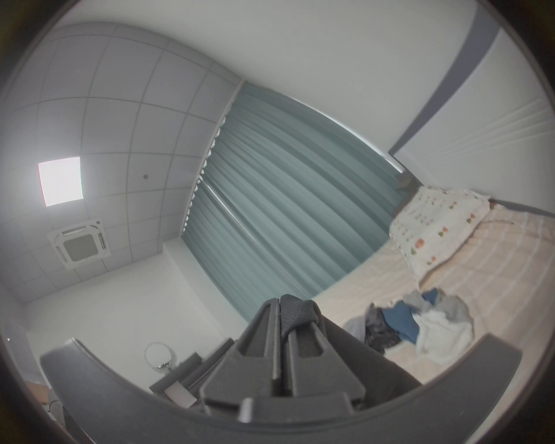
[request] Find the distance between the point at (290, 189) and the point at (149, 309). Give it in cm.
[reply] 321.4 centimetres
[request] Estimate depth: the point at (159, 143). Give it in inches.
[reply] 57.4 inches
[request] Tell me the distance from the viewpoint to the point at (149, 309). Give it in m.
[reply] 1.981 metres
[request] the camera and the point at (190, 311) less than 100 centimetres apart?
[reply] no
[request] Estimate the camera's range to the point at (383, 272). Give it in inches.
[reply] 29.2 inches
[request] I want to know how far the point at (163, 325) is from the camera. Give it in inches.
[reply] 76.6 inches
